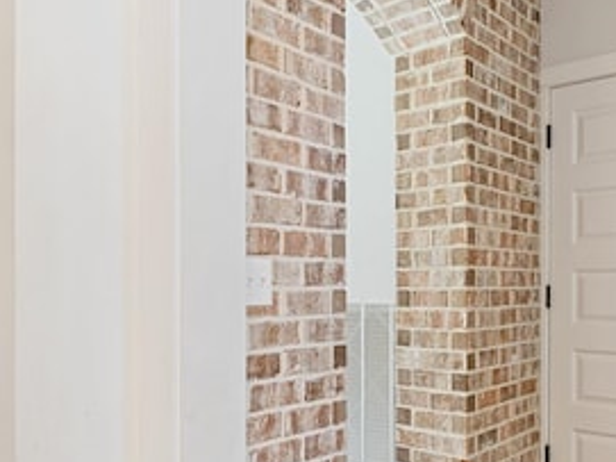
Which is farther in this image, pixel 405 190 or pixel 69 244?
pixel 405 190

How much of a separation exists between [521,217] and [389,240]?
0.57 metres

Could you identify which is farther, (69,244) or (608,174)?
(608,174)

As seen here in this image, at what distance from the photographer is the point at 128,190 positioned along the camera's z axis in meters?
1.16

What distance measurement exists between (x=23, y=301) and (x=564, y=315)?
265 cm

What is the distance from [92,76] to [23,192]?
9.4 inches

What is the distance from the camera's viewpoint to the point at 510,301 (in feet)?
9.65

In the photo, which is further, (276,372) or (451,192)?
(451,192)

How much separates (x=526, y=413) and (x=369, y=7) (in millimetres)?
1839

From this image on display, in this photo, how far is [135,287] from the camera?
1.14 metres

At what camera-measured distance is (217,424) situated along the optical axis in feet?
3.78

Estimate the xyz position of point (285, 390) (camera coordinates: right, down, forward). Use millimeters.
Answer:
(-64, 420, 1742)

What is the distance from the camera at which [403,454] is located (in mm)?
2699

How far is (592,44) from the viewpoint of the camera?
315 cm

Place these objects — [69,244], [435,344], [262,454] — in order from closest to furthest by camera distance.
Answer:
[69,244] < [262,454] < [435,344]

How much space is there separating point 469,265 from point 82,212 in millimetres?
1846

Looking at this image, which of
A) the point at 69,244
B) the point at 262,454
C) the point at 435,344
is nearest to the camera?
the point at 69,244

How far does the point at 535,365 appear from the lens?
312 cm

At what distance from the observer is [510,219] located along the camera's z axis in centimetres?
298

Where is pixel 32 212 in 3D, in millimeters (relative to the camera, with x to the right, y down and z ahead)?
(-438, -27, 1039)

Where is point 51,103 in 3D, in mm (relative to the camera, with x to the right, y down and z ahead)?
(-418, -203, 1077)

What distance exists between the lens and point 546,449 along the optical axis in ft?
10.2

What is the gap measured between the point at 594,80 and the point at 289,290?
202 cm
